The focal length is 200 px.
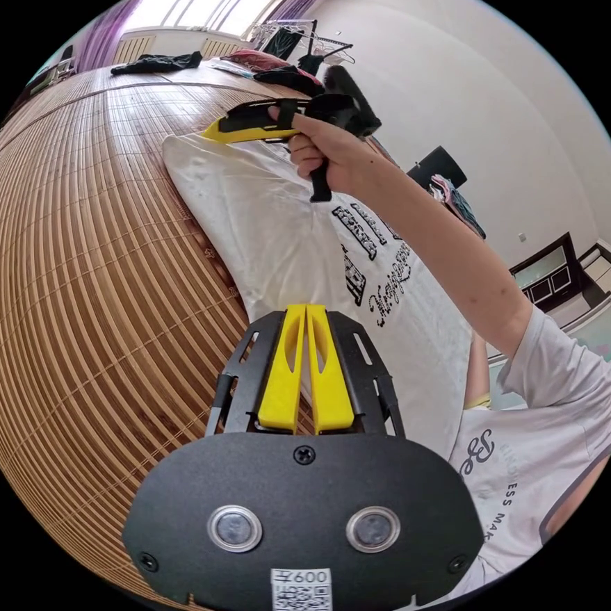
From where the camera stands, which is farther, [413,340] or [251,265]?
[413,340]

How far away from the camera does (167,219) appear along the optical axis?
0.805ft

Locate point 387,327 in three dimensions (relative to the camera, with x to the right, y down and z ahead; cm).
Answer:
(19.1, 5.1, 43.3)

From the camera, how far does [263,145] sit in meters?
0.418

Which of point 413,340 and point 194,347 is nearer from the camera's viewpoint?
point 194,347

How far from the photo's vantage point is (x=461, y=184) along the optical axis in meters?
2.558

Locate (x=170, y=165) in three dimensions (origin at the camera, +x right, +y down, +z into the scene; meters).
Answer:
(-0.259, -0.271, 0.267)

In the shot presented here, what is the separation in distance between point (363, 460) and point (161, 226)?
0.346 meters

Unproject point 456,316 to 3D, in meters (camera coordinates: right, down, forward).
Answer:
(0.742, 0.052, 0.797)

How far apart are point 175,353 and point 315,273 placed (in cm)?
26.1

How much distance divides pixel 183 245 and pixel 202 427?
0.814 feet

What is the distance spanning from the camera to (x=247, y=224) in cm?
31.5

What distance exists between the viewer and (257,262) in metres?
0.299

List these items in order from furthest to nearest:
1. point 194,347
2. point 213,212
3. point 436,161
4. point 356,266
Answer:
point 436,161 → point 356,266 → point 213,212 → point 194,347

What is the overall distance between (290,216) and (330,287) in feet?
0.555

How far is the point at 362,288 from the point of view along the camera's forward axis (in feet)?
1.418

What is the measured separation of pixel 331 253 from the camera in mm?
395

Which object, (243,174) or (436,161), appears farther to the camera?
(436,161)

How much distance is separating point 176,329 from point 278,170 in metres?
0.445

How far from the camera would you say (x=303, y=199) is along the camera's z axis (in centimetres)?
43.0

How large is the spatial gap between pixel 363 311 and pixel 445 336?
1.637ft

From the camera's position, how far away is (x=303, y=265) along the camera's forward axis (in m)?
0.349

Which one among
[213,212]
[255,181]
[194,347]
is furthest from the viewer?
[255,181]
